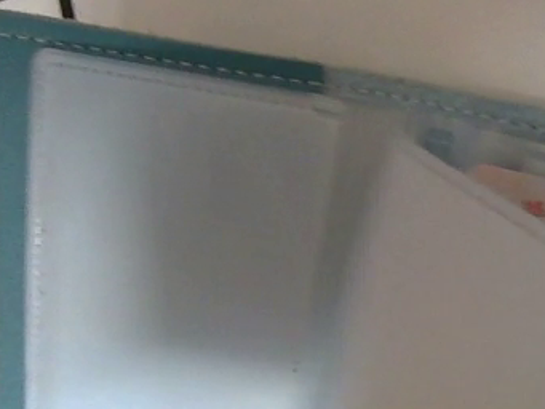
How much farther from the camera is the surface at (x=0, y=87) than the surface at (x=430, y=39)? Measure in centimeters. 3.6cm
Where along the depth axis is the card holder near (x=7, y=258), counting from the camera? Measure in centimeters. 14.6cm
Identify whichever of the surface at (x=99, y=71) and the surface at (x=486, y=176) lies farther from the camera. the surface at (x=99, y=71)
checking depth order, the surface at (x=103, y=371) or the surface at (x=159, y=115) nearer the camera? the surface at (x=159, y=115)
